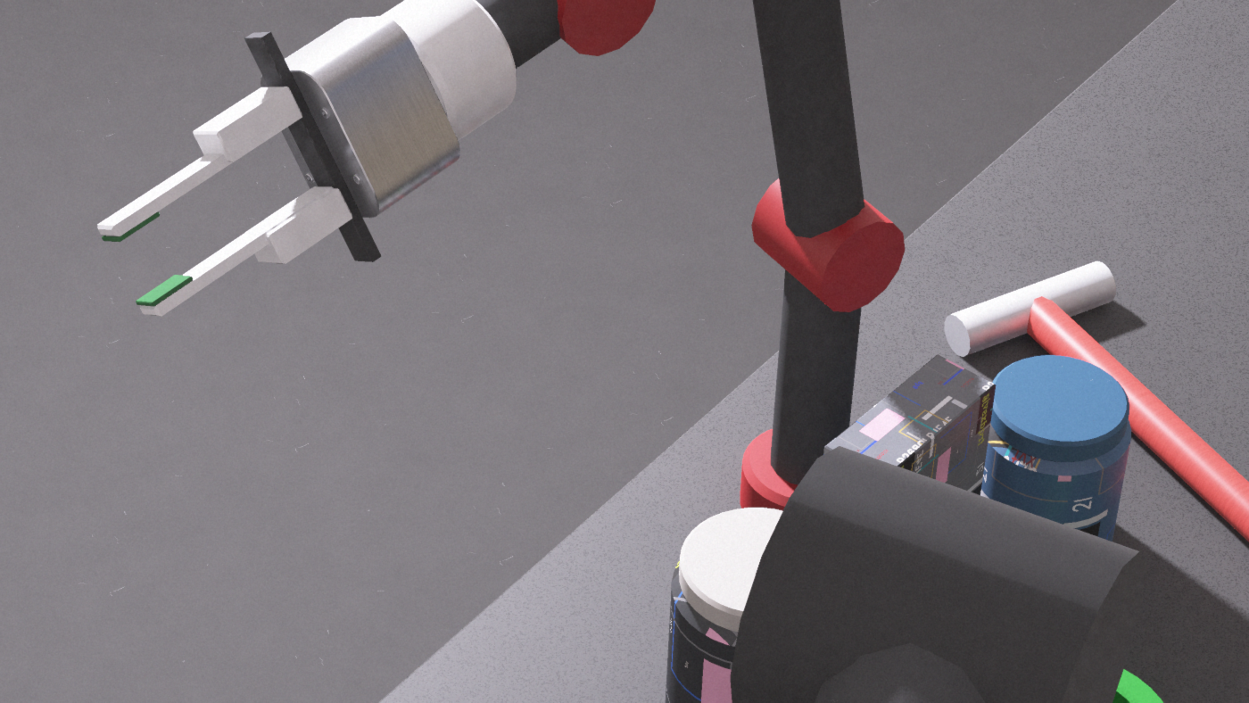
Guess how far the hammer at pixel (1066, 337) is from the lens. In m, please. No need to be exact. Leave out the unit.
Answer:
1.8
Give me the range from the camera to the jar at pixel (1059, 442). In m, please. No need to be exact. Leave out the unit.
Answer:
1.6
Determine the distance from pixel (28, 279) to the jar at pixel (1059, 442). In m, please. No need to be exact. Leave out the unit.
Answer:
1.7
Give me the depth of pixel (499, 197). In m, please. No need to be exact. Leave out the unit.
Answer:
3.2
